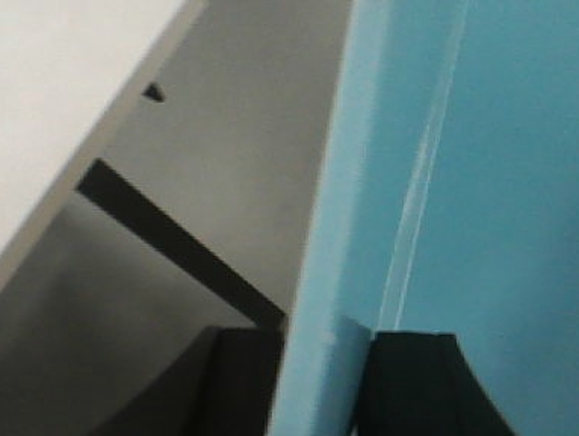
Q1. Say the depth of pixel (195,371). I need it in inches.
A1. 3.7 inches from the camera.

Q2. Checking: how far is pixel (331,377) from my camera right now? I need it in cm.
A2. Approximately 8.6 centimetres.

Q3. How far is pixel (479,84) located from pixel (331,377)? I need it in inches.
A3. That's roughly 4.4 inches.

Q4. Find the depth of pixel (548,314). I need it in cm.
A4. About 16.4 centimetres.

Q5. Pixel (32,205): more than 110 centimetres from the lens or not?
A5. no

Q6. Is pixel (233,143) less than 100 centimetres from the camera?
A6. no

